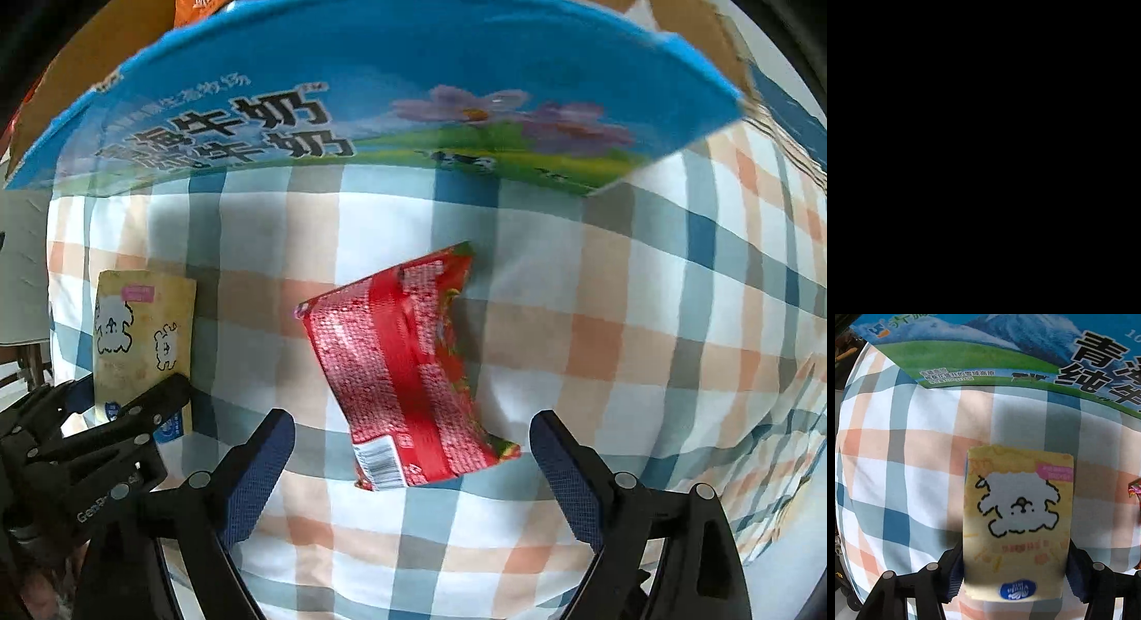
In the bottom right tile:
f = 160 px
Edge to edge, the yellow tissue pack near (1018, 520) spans 6 centimeters.
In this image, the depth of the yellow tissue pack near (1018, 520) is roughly 9 centimeters.
